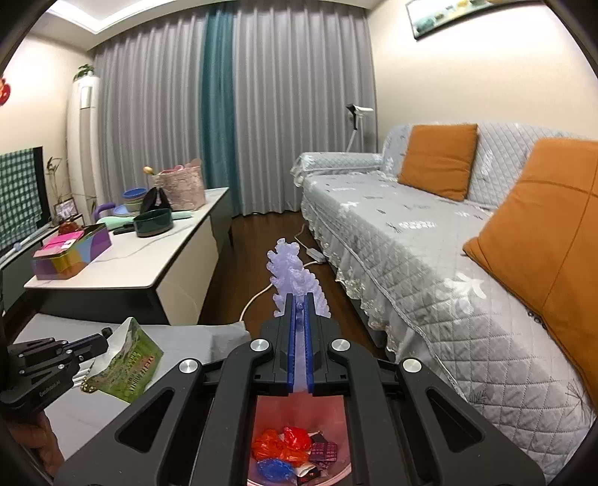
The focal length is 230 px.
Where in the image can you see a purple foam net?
(295,276)

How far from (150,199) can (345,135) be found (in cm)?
194.9

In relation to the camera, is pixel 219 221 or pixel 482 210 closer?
pixel 482 210

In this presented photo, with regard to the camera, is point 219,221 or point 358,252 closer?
point 358,252

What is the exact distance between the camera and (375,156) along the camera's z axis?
172.6 centimetres

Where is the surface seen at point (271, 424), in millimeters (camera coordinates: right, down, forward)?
(-63, 407, 405)

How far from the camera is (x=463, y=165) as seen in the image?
2.750ft

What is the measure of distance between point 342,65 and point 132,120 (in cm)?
221.2

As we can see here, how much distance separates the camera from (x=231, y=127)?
1.902 metres

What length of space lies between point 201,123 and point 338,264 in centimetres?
183.3

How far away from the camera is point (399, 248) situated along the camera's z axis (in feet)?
1.632

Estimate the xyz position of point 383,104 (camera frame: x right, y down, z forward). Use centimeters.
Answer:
(81.8, -136.2, 180.8)

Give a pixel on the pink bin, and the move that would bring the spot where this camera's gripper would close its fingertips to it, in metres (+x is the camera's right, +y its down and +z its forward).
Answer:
(299, 411), offset (0.000, 0.327, 0.277)

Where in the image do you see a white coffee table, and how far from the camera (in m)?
[150,258], 0.480 m

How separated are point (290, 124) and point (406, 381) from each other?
2.275m

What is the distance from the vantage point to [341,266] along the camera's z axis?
835 millimetres

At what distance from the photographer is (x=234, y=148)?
6.563 ft

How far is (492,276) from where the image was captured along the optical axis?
0.313m

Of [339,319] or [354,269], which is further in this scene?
[339,319]

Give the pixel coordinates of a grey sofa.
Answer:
(430, 261)

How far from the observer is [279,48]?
1.643m
